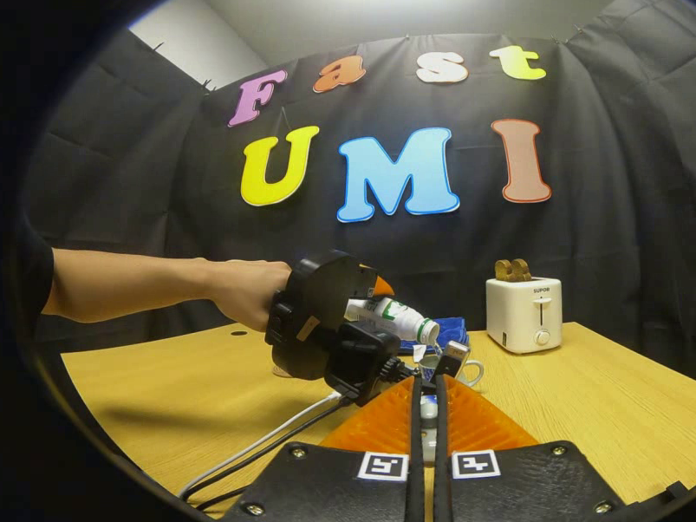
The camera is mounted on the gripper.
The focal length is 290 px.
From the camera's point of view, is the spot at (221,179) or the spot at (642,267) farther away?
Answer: the spot at (221,179)
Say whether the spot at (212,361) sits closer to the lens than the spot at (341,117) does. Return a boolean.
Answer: true
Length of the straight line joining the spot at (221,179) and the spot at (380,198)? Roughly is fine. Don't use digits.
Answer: twenty-six inches
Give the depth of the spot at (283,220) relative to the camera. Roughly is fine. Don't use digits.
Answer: thirty-five inches
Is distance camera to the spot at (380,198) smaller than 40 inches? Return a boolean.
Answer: true
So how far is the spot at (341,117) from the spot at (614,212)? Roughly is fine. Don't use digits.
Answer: thirty-eight inches
